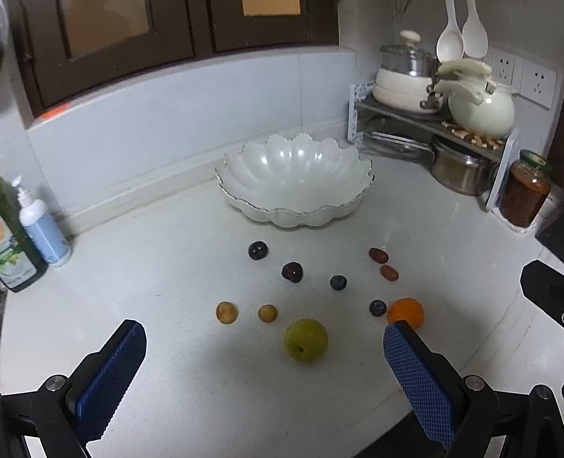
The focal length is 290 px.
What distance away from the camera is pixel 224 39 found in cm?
52.9

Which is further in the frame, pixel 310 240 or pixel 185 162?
pixel 185 162

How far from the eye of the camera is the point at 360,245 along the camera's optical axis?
0.444 metres

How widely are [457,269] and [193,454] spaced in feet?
1.434

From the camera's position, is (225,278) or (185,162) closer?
(225,278)

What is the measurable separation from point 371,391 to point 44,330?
18.62 inches

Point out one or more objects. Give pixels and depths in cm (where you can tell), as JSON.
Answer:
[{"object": "green apple", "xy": [306, 340], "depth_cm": 28.3}, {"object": "pump bottle", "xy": [43, 226], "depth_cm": 37.3}, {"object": "white scalloped bowl", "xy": [295, 184], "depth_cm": 57.6}, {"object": "jar", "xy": [524, 193]}, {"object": "kettle", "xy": [475, 109], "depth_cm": 44.0}]

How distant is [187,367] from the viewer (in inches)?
11.64

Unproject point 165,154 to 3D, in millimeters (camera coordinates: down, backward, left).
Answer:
(-155, -547, 238)

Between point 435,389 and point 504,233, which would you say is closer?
point 435,389

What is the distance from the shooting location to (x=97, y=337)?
1.052 ft

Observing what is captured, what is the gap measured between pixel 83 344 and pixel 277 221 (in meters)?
0.342

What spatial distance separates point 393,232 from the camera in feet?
1.522

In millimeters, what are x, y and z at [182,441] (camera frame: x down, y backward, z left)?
(220, -226, 100)

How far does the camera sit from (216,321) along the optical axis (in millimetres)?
347

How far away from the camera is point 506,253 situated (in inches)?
16.16

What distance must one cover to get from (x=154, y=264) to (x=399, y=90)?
0.601 metres

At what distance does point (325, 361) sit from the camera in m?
0.301
